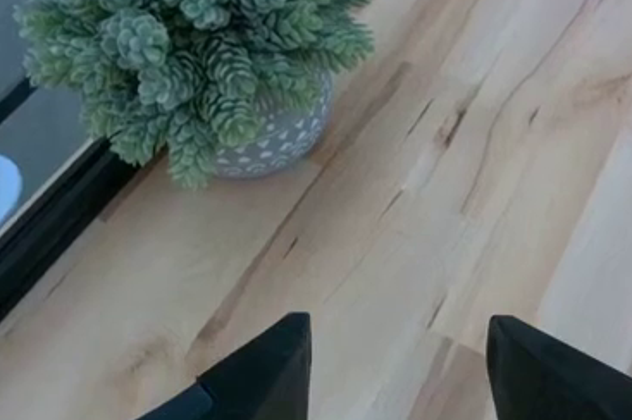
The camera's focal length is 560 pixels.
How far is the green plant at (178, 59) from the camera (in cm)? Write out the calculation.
Actual span ≈ 14.0 cm
Endpoints: (26, 59), (360, 59)
Span in pixels = 360 - 26 = 334 px
Depth = focal length * actual span / span in pixels = 560 * 14.0 / 334 = 23.5 cm
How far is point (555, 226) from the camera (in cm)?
27.5
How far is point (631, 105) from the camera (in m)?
0.308
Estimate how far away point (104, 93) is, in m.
0.237
